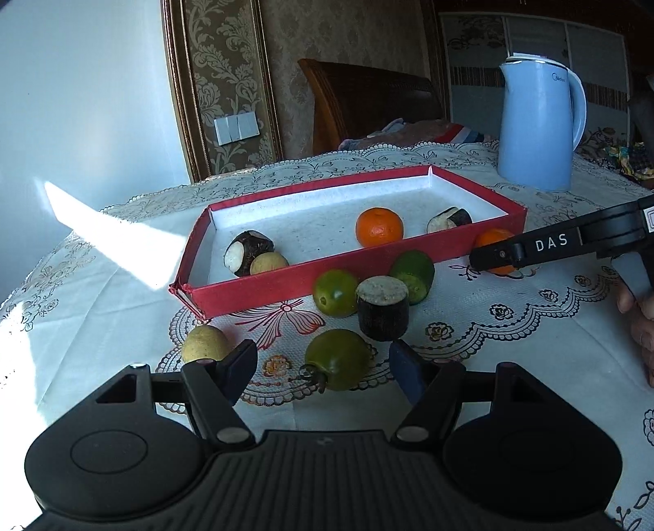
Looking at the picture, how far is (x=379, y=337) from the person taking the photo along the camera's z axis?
18.6 centimetres

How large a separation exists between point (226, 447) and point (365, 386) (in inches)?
4.52

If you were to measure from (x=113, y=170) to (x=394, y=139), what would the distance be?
1.13 metres

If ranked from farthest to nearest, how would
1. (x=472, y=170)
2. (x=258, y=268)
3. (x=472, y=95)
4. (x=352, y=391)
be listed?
(x=472, y=95) → (x=472, y=170) → (x=258, y=268) → (x=352, y=391)

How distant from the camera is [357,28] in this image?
135.8 centimetres

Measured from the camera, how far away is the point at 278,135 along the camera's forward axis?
1073 millimetres

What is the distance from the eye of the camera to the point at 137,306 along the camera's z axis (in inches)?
9.65

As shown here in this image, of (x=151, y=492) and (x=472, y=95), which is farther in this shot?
(x=472, y=95)

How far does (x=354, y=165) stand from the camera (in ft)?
1.93

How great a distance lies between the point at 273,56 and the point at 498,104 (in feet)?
9.95

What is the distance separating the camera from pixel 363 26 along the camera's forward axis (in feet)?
4.60

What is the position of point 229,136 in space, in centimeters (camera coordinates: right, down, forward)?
(-30.4, -44.4, 90.0)

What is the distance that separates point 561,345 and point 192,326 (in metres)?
0.26

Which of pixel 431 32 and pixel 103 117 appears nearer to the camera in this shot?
pixel 103 117

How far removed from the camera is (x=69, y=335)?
0.21m

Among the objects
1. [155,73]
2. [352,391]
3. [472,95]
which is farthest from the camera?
[472,95]

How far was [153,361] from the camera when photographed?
186 millimetres

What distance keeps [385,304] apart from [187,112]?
868 millimetres

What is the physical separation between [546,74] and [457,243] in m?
0.38

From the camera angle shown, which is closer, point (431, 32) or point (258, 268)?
point (258, 268)

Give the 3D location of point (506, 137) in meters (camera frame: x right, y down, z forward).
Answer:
(0.318, -0.232, 0.424)

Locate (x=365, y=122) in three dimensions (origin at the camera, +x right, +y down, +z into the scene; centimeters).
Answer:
(20.8, -73.6, 137.2)

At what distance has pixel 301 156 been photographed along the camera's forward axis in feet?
4.21
